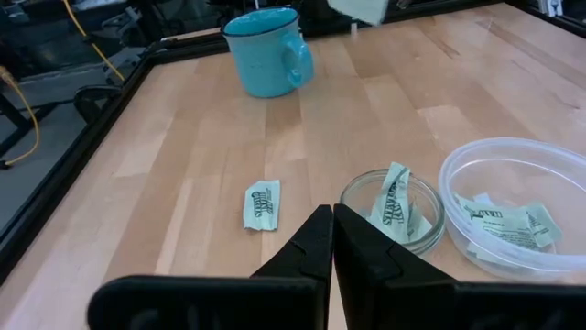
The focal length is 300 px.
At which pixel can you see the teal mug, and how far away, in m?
(266, 50), 0.377 m

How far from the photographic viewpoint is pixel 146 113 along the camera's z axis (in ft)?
1.507

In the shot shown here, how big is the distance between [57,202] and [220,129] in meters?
0.202

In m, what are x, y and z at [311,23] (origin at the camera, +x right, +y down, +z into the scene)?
(0.032, -0.285, 0.583)

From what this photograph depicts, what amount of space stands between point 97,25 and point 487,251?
6.536 feet

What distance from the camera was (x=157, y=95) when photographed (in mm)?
500

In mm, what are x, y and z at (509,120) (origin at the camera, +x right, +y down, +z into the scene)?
(236, -52, 324)

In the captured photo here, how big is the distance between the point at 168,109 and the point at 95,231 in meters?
0.226

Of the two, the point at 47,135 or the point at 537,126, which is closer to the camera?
the point at 537,126

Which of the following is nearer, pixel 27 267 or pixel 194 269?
pixel 194 269

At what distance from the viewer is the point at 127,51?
2.567 metres

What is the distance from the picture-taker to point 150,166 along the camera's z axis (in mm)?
359

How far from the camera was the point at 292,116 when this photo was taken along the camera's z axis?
39.1cm

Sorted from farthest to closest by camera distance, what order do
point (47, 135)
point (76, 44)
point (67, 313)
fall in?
point (76, 44), point (47, 135), point (67, 313)

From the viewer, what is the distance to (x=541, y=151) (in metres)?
0.218

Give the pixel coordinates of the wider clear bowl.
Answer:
(513,220)

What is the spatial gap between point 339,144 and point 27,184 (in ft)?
6.941

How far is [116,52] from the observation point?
8.470 feet

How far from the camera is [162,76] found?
0.556 m
